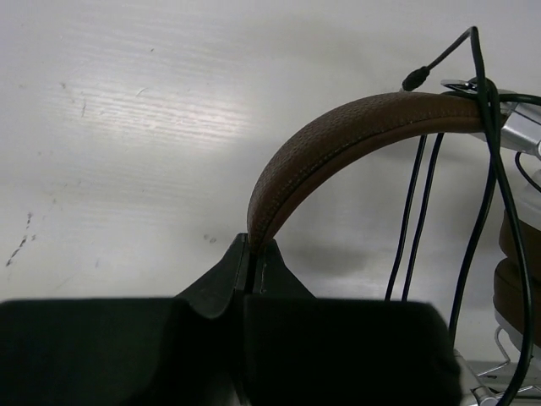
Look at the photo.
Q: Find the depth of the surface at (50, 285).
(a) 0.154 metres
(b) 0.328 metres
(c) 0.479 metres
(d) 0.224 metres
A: d
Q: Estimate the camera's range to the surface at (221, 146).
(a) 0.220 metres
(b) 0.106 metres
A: a
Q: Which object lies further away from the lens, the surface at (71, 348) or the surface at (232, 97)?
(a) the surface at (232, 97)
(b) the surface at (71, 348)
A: a
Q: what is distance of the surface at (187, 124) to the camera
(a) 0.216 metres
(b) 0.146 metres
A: a
